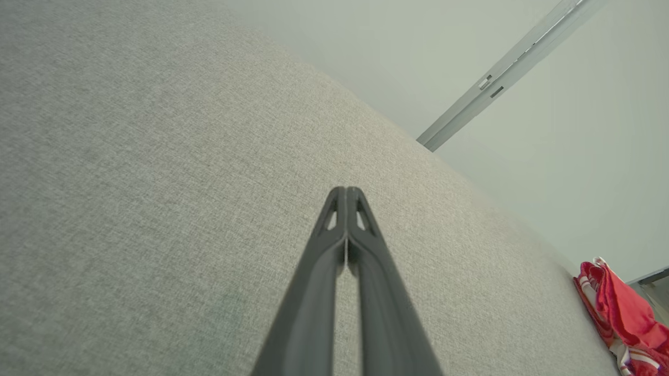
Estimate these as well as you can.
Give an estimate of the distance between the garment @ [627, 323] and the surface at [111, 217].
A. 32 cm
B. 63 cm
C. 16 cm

B

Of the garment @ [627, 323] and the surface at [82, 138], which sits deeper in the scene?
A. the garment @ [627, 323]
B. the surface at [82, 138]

A

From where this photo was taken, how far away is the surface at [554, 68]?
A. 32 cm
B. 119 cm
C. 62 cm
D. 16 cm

C

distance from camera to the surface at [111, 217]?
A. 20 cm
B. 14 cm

B

